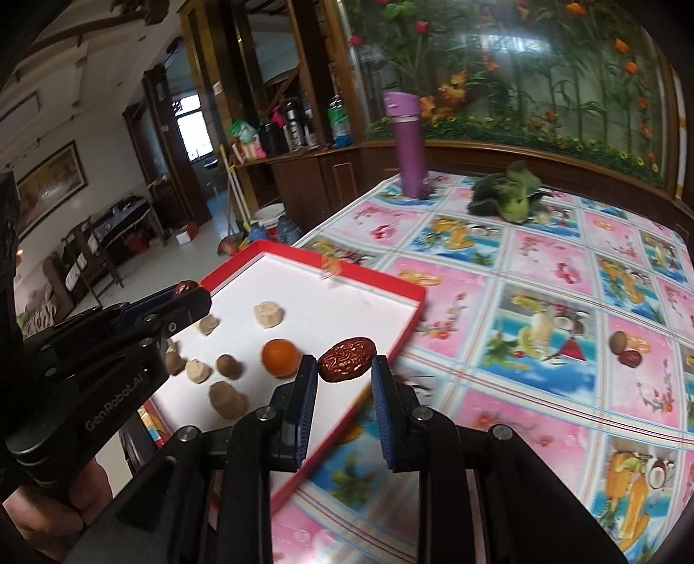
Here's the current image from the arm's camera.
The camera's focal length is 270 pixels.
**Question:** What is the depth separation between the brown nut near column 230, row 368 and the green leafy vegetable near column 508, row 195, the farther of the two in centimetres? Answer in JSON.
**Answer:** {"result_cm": 12}

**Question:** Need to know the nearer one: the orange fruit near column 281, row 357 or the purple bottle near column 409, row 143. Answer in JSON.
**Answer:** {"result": "orange fruit"}

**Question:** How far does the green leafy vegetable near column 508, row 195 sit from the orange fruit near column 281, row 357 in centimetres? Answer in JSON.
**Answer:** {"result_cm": 38}

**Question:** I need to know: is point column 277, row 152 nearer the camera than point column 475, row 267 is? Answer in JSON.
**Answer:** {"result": false}

